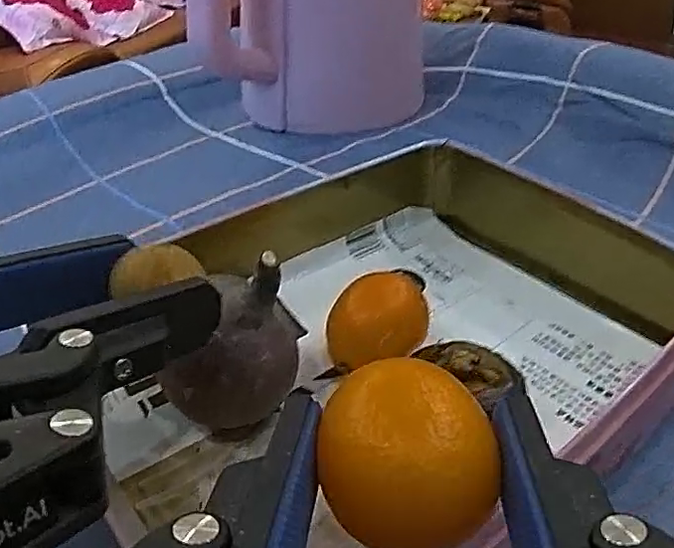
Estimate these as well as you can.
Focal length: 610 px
Prompt: Can you tell how far the surface at (494, 542) is from the camera (centimetres)?
Response: 12.2 cm.

Prompt: How much farther from the viewer is the surface at (542, 0) than the surface at (266, 267) (centimetres)?
Response: 266.8 cm.

Prompt: Who's farther from the camera here, the surface at (32, 542) or the surface at (85, 360)?
Response: The surface at (85, 360).

Prompt: How far does the camera sit from the surface at (325, 134) (centimetres)?
Response: 40.8 cm.

Prompt: The surface at (379, 4): less than 20 cm from camera? True or false?
Response: False.

